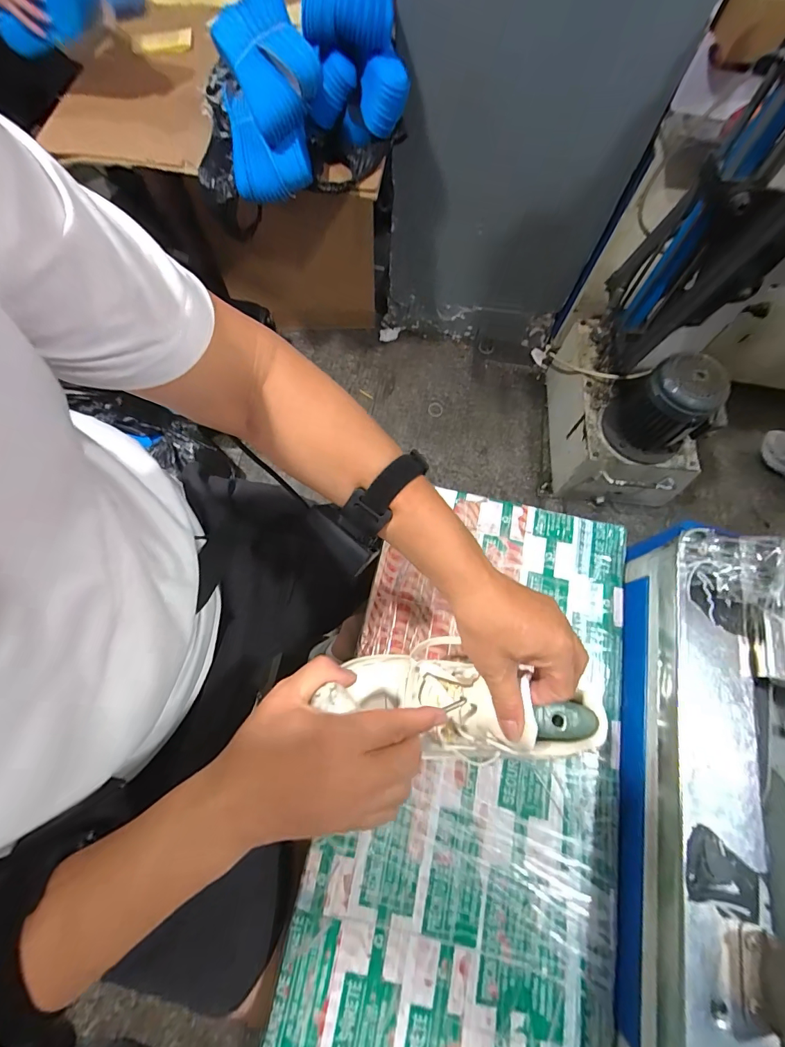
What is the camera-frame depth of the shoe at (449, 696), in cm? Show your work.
Edges: (313, 696), (608, 731)
Physical size across the line of sight ~ 28.8 cm
Size in pixels = sqrt((608 - 313)**2 + (731 - 696)**2) = 297 px
Focal length ~ 410 px
Depth = focal length * physical size / size in pixels = 410 * 28.8 / 297 = 39.8 cm
